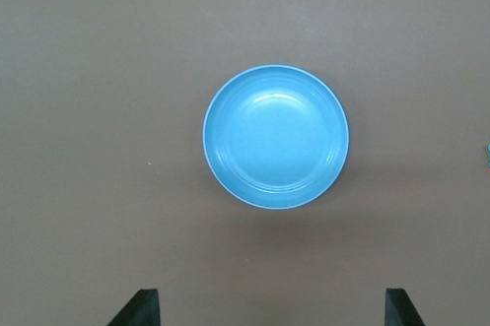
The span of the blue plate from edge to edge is 7.8 inches.
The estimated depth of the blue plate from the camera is 21.0 inches.
